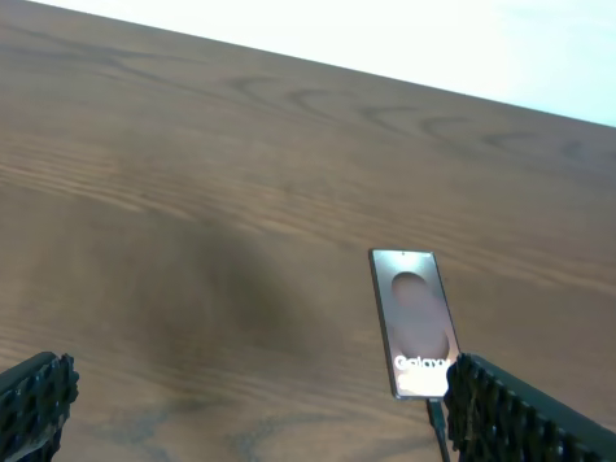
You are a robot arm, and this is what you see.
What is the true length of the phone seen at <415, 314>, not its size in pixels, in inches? It measures roughly 6.3 in.
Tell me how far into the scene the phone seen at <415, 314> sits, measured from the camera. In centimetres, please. It's roughly 44.6 cm from the lens.
